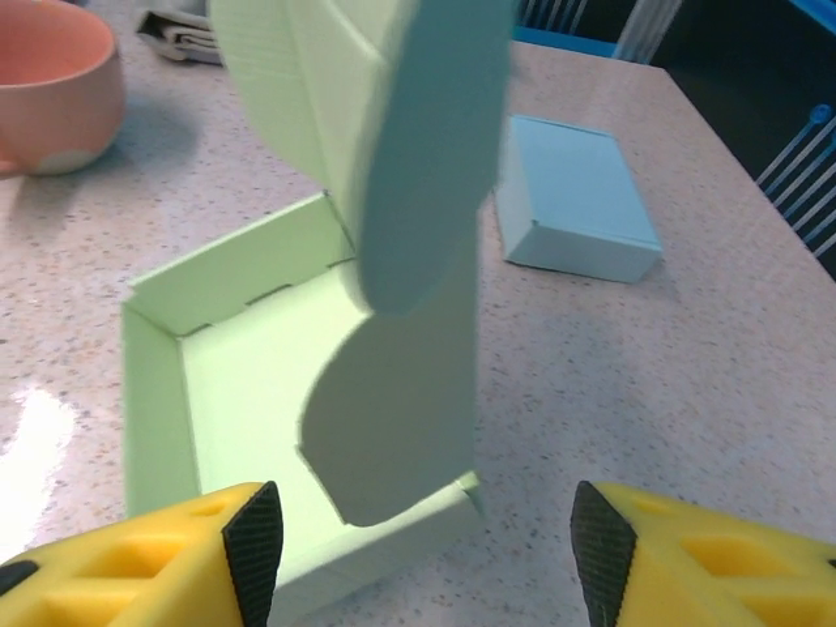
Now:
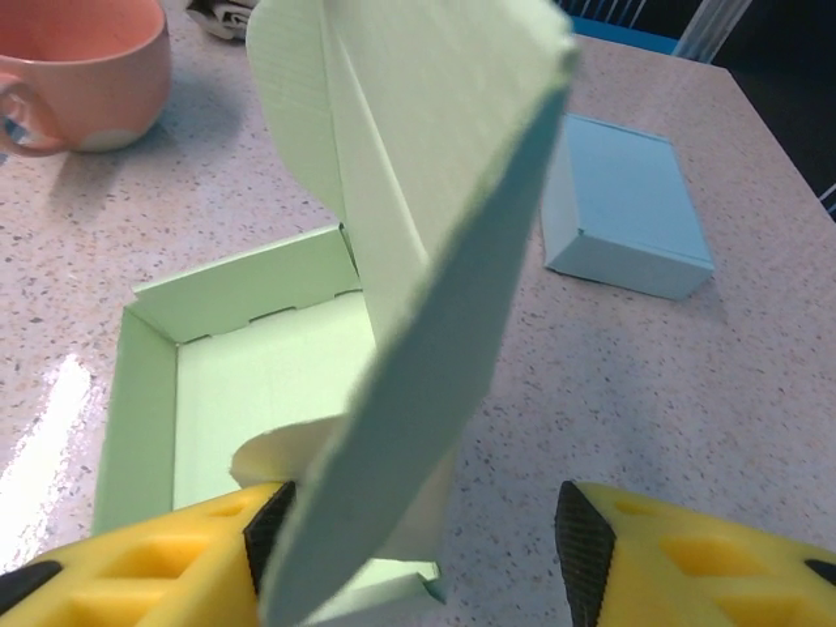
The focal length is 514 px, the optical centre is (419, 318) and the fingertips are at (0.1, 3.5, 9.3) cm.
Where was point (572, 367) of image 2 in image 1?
[537, 352]
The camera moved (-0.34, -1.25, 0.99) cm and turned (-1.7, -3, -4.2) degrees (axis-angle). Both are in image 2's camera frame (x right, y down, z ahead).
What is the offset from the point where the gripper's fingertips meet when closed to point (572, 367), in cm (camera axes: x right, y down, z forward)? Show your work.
Match in image 1: (537, 352)
Lens distortion: small
Without the rotation = (537, 352) rotated by (1.7, 3, 4.2) degrees = (563, 347)
Shift in y = 347 - 367 = -20 px
Pixels from centre = 347 - 318 = 29 px
Depth = (focal length * move down - pixels from centre * move ahead) / shift = (514 * (-1.25) - 29 * 0.99) / (-20) = (-642.5 - 28.71) / (-20) = -671.21 / (-20) = 33.6 cm
Right of the camera = (x - centre x) * depth / focal length = (572 - 419) * 33.6 / 514 = 10.0 cm
Down from the camera = (y - centre y) * depth / focal length = (367 - 318) * 33.6 / 514 = 3.2 cm
Offset = (right, down, depth) - fingertips = (10.0, 3.2, 33.6) - (0.1, 3.5, 9.3) = (9.9, -0.3, 24.3) cm
Would closing now pinch that exact spot? no
